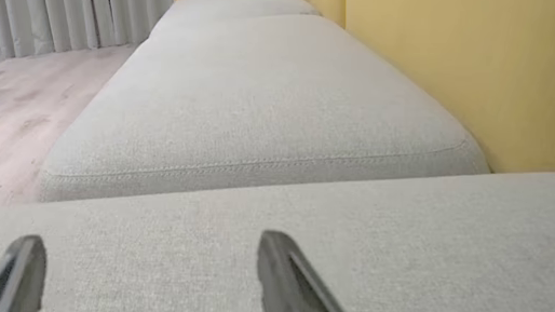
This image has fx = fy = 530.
The distance between the lens and point (443, 254) is 35.2 cm.
Point (106, 18) and point (383, 253) differ in depth, and the closer of them is point (383, 253).
From where the picture was taken, point (485, 69) is about 73.8 cm away.
